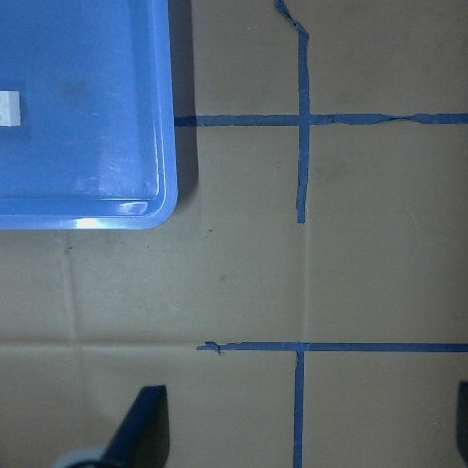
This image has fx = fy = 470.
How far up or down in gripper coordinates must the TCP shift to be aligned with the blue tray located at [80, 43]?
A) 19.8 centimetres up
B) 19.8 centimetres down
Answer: A
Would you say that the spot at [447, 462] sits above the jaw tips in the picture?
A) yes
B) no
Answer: B
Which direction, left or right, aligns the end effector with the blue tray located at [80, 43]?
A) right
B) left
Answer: B
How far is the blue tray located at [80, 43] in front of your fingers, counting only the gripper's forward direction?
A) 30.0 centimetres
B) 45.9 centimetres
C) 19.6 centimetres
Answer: A
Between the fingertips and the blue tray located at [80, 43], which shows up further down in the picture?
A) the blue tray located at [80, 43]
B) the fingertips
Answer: B
